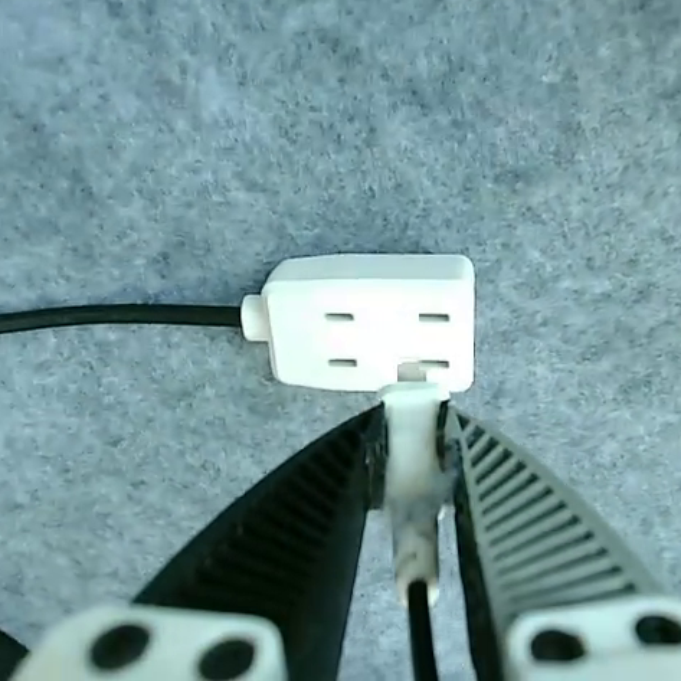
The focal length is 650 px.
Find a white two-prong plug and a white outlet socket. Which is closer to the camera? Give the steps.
White two-prong plug: at (415, 444), depth ≈ 12.9 cm
White outlet socket: at (372, 318), depth ≈ 15.2 cm
Depths: 12.9 < 15.2
Closer: white two-prong plug
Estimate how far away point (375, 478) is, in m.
0.121
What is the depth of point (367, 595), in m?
0.215
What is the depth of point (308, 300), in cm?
15.1
